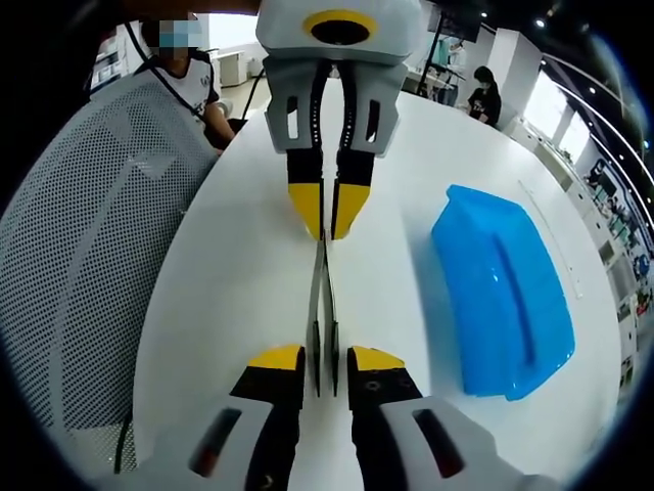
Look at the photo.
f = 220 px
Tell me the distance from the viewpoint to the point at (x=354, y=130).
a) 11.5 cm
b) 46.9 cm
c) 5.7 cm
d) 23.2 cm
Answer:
a
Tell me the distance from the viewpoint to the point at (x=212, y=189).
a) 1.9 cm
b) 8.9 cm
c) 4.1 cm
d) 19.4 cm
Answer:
d
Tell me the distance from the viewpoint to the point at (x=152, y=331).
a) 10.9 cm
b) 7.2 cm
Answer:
a
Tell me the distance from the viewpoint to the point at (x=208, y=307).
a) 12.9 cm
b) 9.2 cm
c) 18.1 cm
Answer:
a
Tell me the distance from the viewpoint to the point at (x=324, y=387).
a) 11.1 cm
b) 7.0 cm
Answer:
a
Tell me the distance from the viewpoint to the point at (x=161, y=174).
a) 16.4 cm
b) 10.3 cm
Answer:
a
